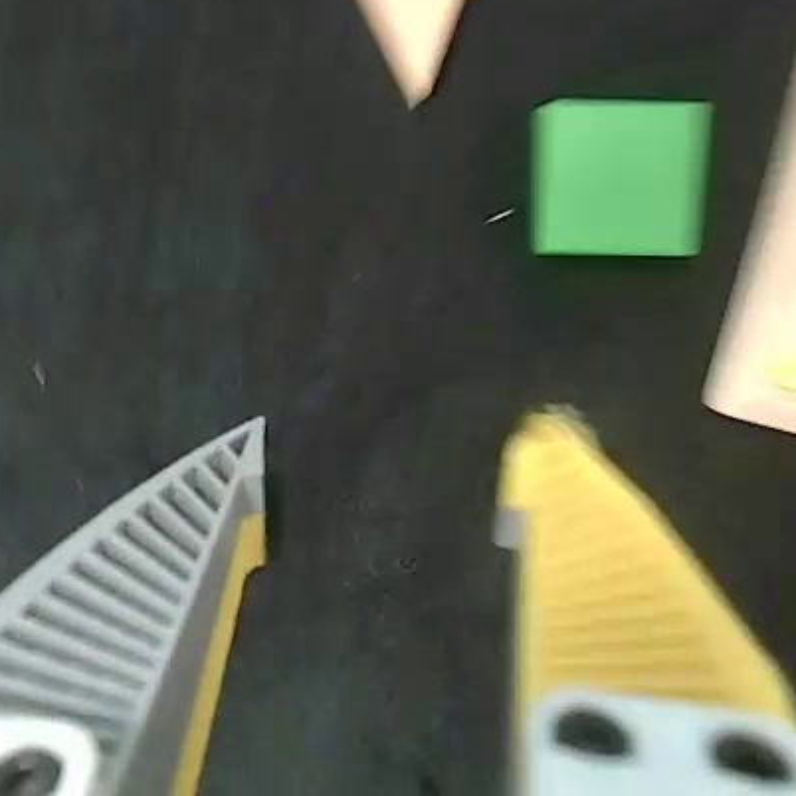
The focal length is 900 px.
### Any idea how wide the green square near (620, 163) is? Round it.
about 0.04 meters

